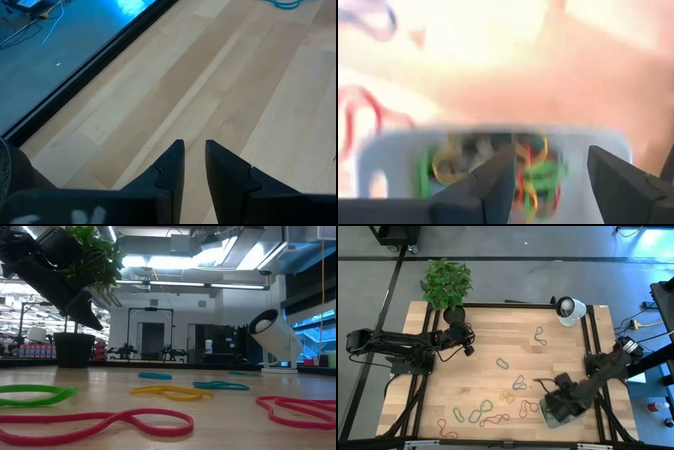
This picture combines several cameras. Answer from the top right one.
jaw tips to the bin at pixel <387, 160> forward along the gripper's axis (cm) = 5
the bin at pixel <387, 160> offset left or right of the jaws (cm) = left 12
Hand cam up/down from the gripper axis for the bin at pixel <387, 160> = down
